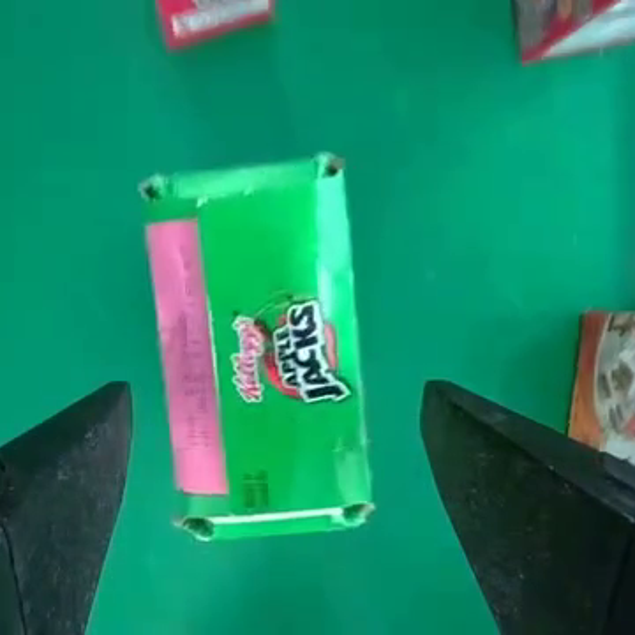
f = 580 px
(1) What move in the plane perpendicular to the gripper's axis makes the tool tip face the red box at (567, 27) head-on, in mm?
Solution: Move 105 mm right and 81 mm up.
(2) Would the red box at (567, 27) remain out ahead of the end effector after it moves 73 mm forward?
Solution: Yes
